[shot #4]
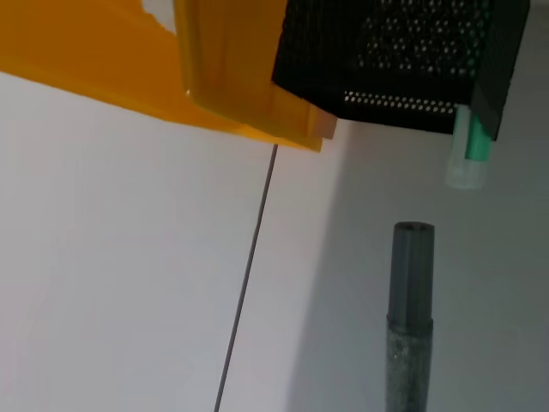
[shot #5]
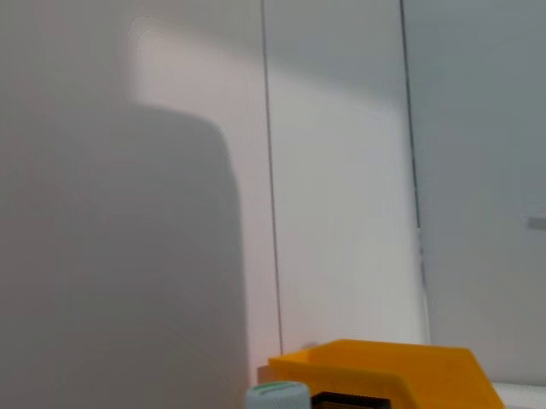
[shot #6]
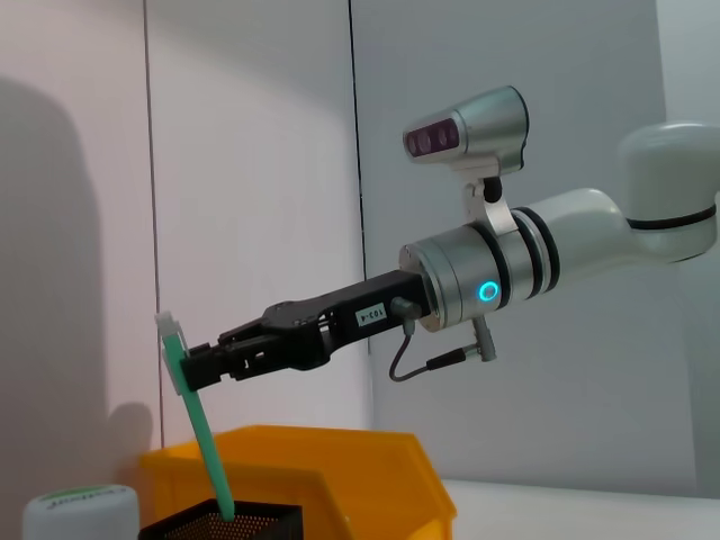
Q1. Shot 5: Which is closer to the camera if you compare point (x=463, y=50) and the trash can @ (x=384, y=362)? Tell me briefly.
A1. The trash can @ (x=384, y=362), by the look of it.

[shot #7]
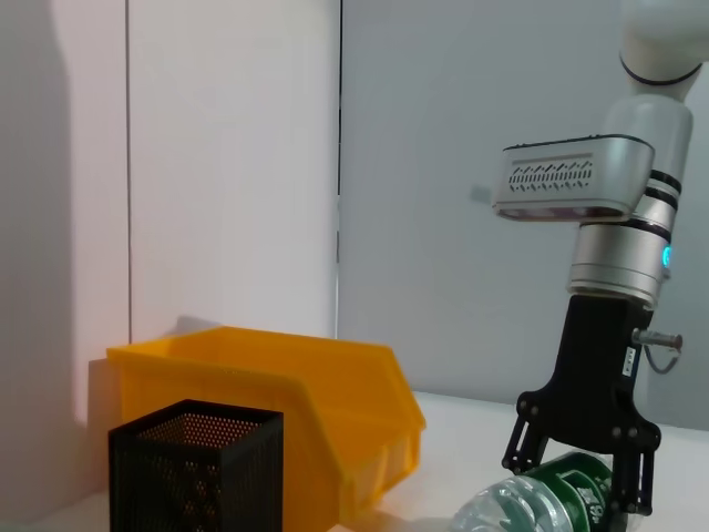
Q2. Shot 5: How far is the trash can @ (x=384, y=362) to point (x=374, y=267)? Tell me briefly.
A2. Close to 178 mm.

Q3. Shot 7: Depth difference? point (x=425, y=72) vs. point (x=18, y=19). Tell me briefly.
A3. Estimated 414 mm.

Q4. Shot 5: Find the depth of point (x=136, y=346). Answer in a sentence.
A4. Its depth is about 493 mm.

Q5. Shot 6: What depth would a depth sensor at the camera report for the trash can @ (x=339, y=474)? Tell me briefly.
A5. Maybe 604 mm.

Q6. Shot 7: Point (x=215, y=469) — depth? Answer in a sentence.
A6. It's roughly 338 mm from the lens.

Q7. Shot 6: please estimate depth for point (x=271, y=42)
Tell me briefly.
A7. Estimated at 810 mm.

